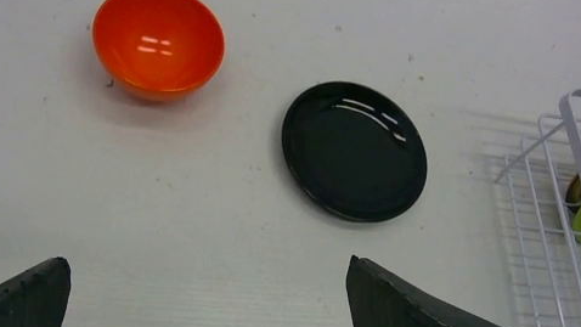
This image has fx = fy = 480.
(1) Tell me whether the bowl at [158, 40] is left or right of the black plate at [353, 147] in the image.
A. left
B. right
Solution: A
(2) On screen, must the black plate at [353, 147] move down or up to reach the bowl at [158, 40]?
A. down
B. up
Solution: B
